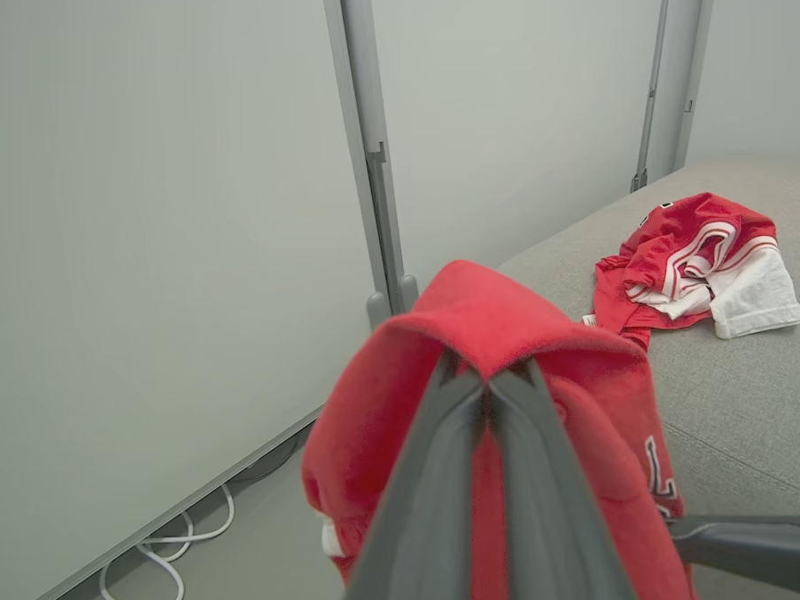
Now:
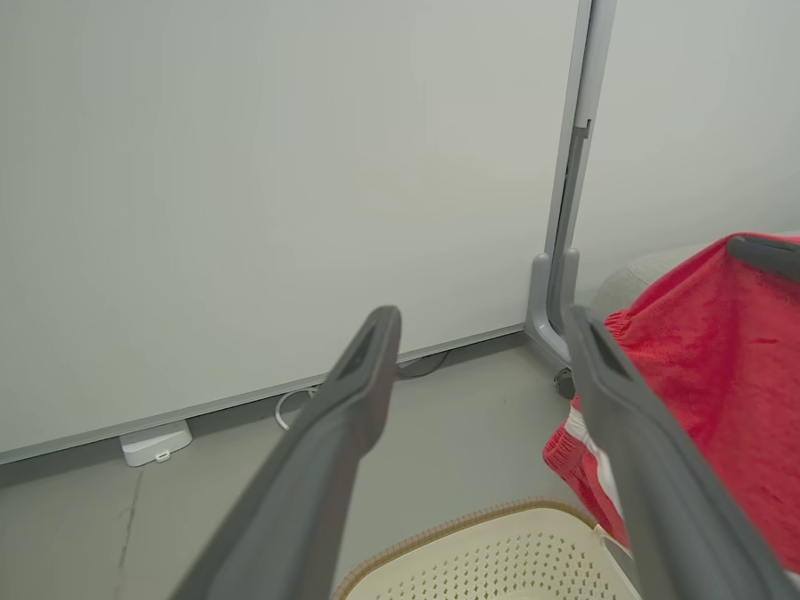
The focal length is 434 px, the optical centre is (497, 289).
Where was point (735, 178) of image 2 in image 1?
[547, 158]
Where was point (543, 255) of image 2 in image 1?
[376, 295]
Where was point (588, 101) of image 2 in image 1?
[373, 123]
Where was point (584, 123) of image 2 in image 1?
[377, 147]
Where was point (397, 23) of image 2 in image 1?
[78, 92]
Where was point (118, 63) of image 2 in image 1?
out of view
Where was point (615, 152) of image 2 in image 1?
[421, 167]
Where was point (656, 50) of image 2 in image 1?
[433, 52]
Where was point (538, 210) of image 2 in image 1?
[353, 252]
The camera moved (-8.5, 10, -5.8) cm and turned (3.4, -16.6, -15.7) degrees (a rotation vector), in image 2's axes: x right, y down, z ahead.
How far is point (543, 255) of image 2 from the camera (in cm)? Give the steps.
Match in image 1: (376, 295)
Lens distortion: small
With the camera's turn undone = (376, 295) rotated by (-3.4, 16.6, 15.7) degrees = (503, 305)
Parallax in y = 305 − 255 = 50 px
Pixels from centre = 305 − 289 = 16 px
Depth = (focal length × move down − pixels from centre × move ahead) / parallax = (434 × 10 − 16 × (-5.8)) / 50 = (4340 − (-92.8)) / 50 = 4432.8 / 50 = 88.7 cm
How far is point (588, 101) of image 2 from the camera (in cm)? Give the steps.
Match in image 1: (373, 123)
Lens distortion: small
With the camera's turn undone = (373, 123) rotated by (-3.4, 16.6, 15.7) degrees = (545, 146)
Parallax in y = 146 − 101 = 45 px
Pixels from centre = 146 − 289 = -143 px
Depth = (focal length × move down − pixels from centre × move ahead) / parallax = (434 × 10 − (-143) × (-5.8)) / 45 = (4340 − 829.4) / 45 = 3510.6 / 45 = 78.0 cm
